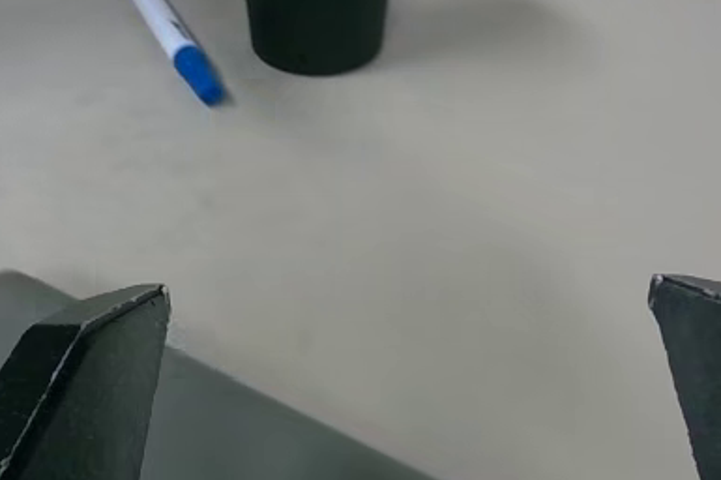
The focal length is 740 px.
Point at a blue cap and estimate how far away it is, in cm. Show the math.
Pixel: (191, 60)
Edges: (180, 49), (221, 101)
Apparent span = √((221 - 180)² + (101 - 49)²) = 66 px
Real span ≈ 2.5 cm
Distance from the camera = focal length · real span / apparent span = 740 · 2.5 / 66 = 28.0 cm
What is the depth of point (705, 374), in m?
0.090
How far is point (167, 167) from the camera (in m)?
0.261
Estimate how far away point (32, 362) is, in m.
0.073
